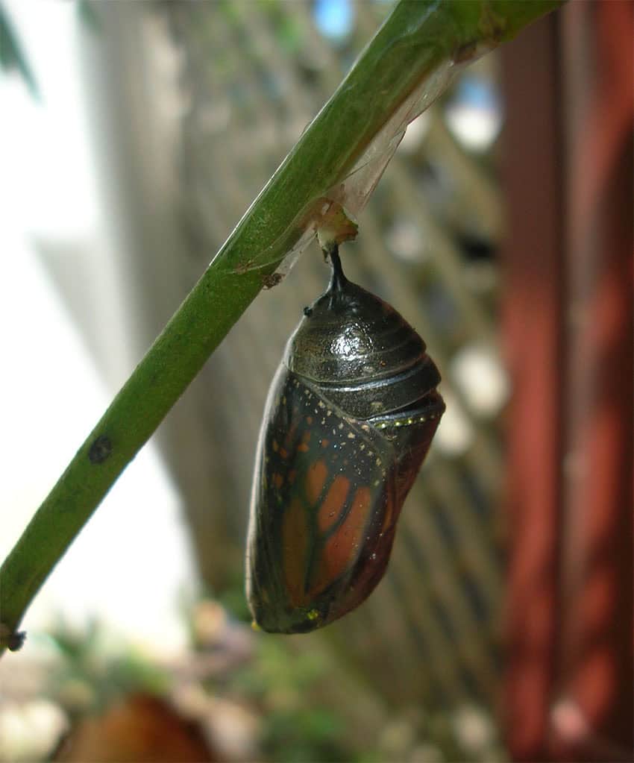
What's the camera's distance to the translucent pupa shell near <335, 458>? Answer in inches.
3.4 in or so.
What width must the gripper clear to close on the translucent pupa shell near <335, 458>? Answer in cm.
roughly 1.1 cm
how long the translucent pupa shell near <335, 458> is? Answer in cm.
Somewhere around 2.5 cm.
